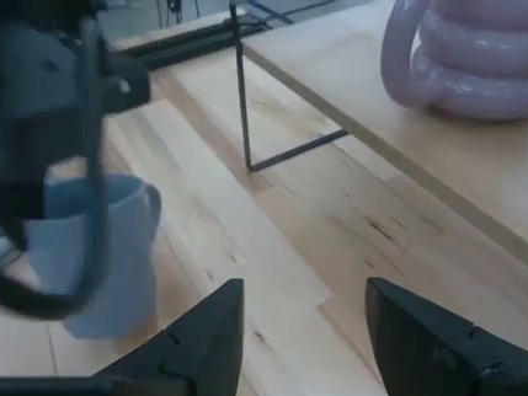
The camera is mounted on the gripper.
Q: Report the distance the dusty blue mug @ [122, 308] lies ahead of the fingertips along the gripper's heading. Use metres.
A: 0.163
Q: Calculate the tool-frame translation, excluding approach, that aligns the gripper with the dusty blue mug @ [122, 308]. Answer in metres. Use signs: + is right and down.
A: -0.119, 0.109
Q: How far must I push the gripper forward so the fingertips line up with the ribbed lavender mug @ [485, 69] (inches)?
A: 5.5
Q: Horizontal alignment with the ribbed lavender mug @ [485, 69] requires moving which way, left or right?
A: right
